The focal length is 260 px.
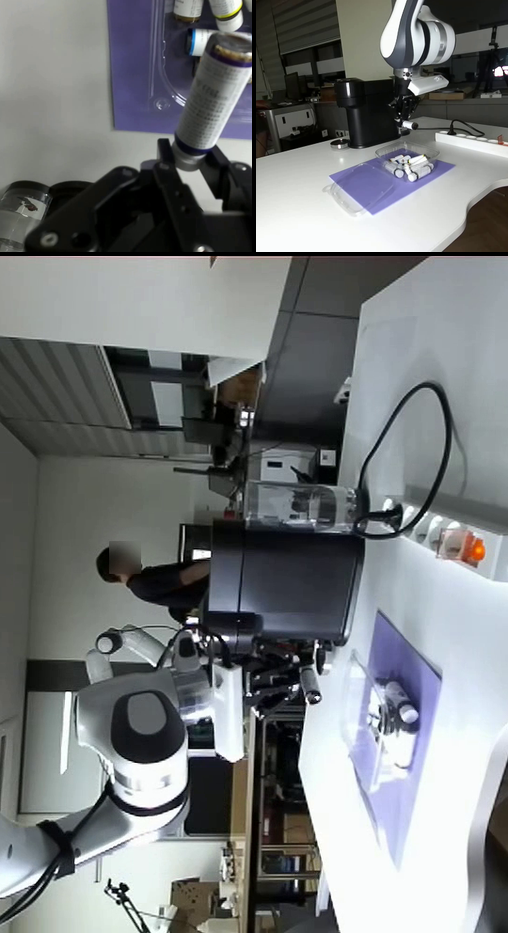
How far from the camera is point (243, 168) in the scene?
123 mm

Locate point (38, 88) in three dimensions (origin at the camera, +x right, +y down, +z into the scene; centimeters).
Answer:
(-10.4, -4.5, 31.2)

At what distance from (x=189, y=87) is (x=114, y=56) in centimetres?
8.9

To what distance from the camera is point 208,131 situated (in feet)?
0.444

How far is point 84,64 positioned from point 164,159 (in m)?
0.182

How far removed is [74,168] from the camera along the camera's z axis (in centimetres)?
39.8

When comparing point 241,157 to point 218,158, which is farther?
point 241,157

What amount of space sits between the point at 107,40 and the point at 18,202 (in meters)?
0.290

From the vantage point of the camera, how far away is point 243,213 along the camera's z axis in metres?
0.095

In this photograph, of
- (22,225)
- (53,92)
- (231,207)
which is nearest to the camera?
(231,207)

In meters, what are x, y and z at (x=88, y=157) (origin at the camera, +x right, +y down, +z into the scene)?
(-0.054, 0.046, 0.379)

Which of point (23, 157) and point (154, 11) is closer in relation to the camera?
point (154, 11)

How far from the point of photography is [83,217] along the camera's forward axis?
9.1cm

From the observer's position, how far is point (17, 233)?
37.9 cm

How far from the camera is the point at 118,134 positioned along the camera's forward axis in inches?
13.53

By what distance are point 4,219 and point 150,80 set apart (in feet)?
0.974

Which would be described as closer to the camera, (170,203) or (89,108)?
(170,203)

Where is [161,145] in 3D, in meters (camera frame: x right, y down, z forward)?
(0.022, 0.012, 0.155)

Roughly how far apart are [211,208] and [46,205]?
0.271m

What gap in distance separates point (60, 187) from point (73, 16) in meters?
0.274

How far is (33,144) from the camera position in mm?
375

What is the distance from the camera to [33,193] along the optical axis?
0.417 m

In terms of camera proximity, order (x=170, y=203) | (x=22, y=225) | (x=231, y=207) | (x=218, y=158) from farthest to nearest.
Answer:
(x=22, y=225) → (x=218, y=158) → (x=231, y=207) → (x=170, y=203)
